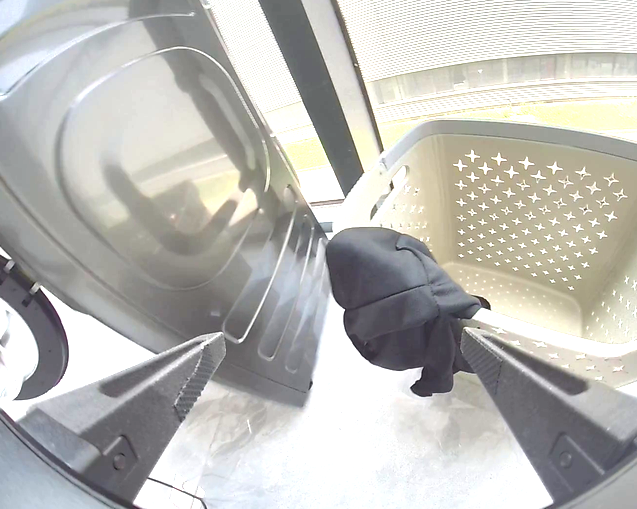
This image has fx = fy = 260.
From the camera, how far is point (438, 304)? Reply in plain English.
The depth of point (438, 304) is 19.2 cm.
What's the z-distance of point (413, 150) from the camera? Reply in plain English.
Point (413, 150) appears at a camera distance of 33.8 cm.
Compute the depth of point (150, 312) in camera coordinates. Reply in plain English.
The range from the camera to point (150, 312) is 24.3 cm.
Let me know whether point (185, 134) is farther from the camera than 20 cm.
yes
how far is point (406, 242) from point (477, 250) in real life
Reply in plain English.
The segment joining point (477, 250) and point (406, 242) has a length of 28.6 cm.
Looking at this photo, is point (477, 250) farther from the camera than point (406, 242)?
yes
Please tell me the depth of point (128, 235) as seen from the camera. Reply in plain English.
The depth of point (128, 235) is 22.2 cm.
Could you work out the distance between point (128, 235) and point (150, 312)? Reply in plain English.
As the crow flies, point (128, 235) to point (150, 312) is 8.1 cm.
